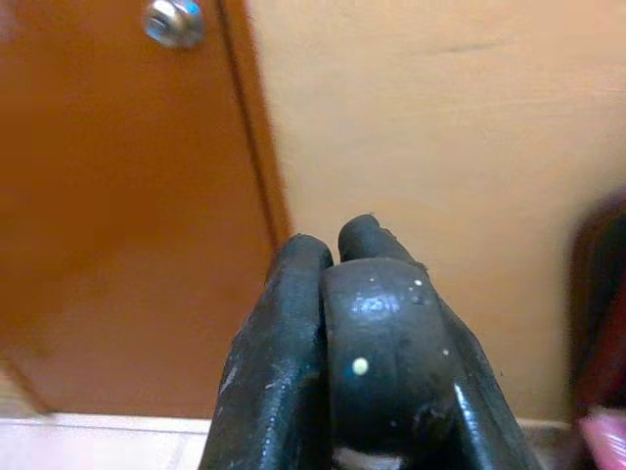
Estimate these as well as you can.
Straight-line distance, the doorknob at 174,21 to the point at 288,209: 29.1 centimetres.
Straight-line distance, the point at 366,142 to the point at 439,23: 16.2 centimetres.
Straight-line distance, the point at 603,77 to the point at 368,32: 27.2 centimetres.
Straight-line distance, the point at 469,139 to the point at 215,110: 34.2 centimetres.
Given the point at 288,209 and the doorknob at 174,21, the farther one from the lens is the point at 288,209.
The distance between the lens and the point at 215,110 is 54.2 centimetres.
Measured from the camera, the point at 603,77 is 44.5 centimetres away.
